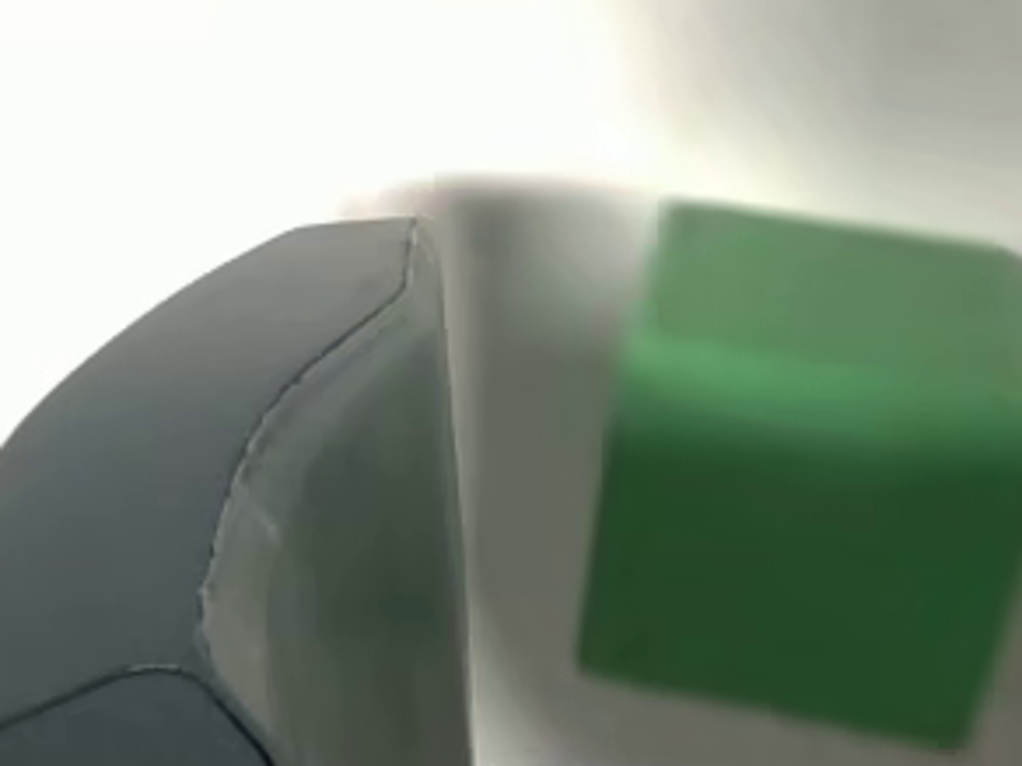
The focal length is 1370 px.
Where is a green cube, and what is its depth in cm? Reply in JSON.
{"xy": [834, 442], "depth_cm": 12.4}
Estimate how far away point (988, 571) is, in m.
0.13
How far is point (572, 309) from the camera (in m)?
0.17
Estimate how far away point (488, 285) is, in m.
0.17
